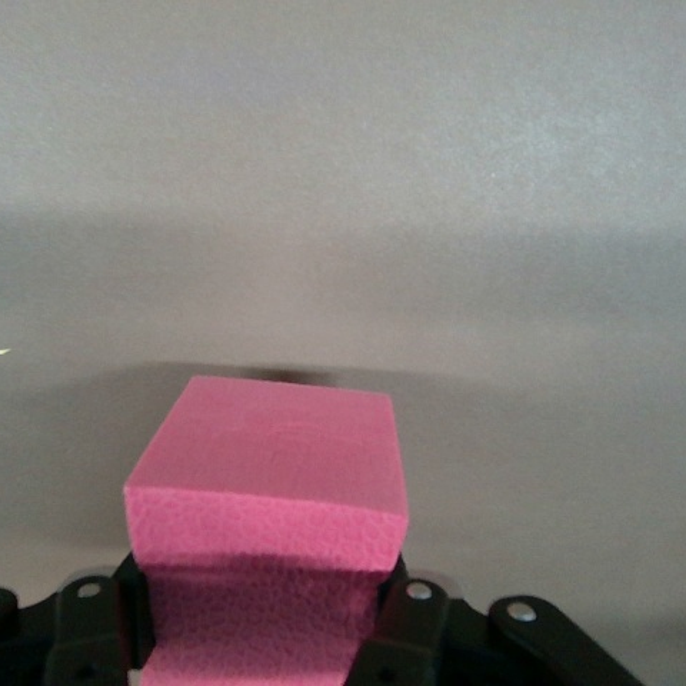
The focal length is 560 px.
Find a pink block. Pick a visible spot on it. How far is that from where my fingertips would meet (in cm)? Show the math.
Where the fingertips would meet: at (272, 558), depth ≈ 16.4 cm
Pink block: at (266, 503), depth ≈ 11.3 cm
Ahead = object depth − fingertip depth = 11.3 − 16.4 = -5.1 cm
Right of the fingertips ≈ 0.2 cm
Down from the fingertips ≈ -3.1 cm
Straight-line distance = √(ahead² + right² + down²) = √((-5.1)² + 0.2² + (-3.1)²) = 6.0 cm
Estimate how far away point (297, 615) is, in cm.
12.4
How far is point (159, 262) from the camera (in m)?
0.188
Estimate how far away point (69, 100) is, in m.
0.173
